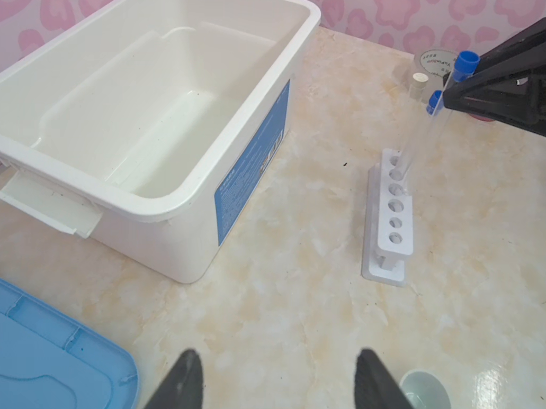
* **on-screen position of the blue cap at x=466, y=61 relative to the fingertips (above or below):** above
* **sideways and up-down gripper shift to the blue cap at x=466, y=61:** 15.1 centimeters to the right and 3.3 centimeters up
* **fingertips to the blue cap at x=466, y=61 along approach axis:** 21.3 centimeters
